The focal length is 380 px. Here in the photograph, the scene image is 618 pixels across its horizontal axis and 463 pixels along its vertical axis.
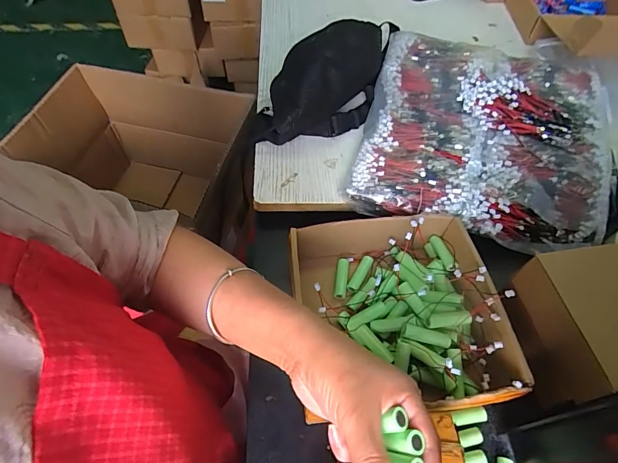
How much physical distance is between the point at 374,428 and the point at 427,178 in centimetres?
32.5

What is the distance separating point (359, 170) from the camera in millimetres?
478

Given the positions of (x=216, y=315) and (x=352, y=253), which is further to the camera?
(x=352, y=253)

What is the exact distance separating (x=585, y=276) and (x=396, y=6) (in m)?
0.702

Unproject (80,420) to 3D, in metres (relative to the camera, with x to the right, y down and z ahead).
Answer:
(-0.119, 0.099, 0.200)

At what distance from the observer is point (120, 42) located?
2316mm

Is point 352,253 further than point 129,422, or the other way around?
point 352,253

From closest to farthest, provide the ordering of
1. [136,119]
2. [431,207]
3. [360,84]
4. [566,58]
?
[431,207] < [360,84] < [566,58] < [136,119]

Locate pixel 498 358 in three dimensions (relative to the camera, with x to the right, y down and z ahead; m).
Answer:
(0.186, 0.124, 0.375)

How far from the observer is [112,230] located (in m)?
0.299

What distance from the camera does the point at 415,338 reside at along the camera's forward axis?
38.3cm

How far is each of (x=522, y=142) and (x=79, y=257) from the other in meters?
0.500

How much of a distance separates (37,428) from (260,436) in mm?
233

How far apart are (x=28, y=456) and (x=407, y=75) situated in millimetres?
591

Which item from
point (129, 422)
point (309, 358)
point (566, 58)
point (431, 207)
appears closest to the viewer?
point (129, 422)

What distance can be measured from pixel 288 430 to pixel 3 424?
263 mm

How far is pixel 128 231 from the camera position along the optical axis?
1.019 feet

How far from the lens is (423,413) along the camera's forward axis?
9.48 inches

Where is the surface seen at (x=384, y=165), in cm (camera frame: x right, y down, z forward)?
(9.4, -8.2, 47.7)

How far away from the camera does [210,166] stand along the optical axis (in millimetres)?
893

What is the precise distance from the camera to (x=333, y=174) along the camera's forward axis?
524 mm

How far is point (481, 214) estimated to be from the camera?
0.463 m

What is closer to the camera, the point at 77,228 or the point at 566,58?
the point at 77,228
